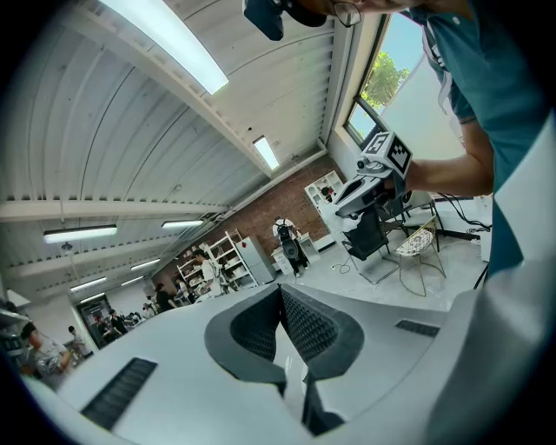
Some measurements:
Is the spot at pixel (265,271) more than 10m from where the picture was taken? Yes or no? No
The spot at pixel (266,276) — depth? It's 6.27m away.
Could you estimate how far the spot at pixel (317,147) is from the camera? It's roughly 6.20m from the lens.
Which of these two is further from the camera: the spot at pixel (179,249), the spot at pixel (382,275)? That would be the spot at pixel (179,249).
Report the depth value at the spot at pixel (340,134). About 4.46m.
